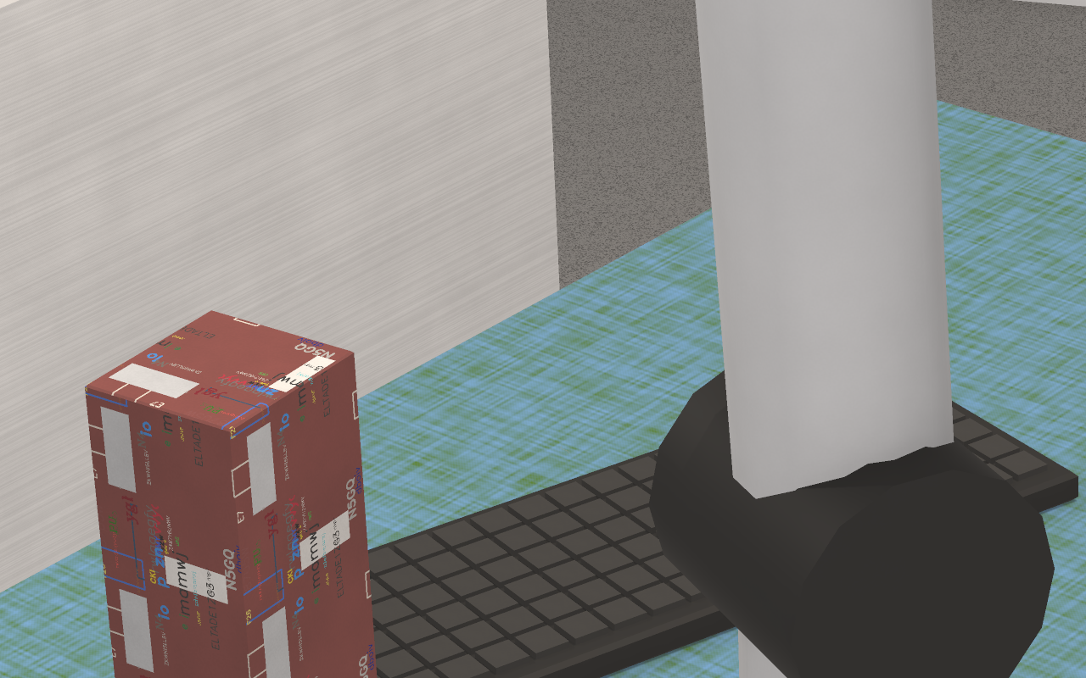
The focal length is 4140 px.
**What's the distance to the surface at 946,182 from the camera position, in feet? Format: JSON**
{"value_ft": 6.9}

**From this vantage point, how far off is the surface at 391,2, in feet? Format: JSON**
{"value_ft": 7.4}

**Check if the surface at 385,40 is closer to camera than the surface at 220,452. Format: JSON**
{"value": false}

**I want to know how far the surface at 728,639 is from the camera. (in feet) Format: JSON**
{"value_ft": 5.6}

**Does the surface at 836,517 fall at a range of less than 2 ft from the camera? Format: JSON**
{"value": false}

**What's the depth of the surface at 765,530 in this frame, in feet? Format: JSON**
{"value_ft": 4.7}

